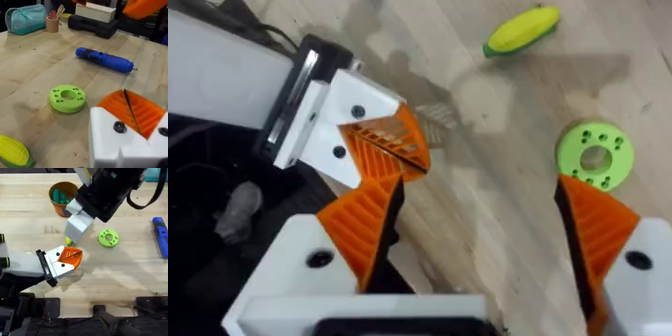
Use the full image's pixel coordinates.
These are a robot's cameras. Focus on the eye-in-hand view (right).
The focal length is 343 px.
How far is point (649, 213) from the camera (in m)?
0.448
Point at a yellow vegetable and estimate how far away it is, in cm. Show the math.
Location: (522, 30)
Edge pixels: (513, 17), (529, 45)
Size in pixels = √((529 - 513)² + (45 - 17)²) = 32 px
Real size ≈ 3.4 cm
Depth = focal length × real size / size in pixels = 343 × 3.4 / 32 = 36.4 cm
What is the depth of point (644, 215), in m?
0.450
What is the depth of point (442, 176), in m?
0.463
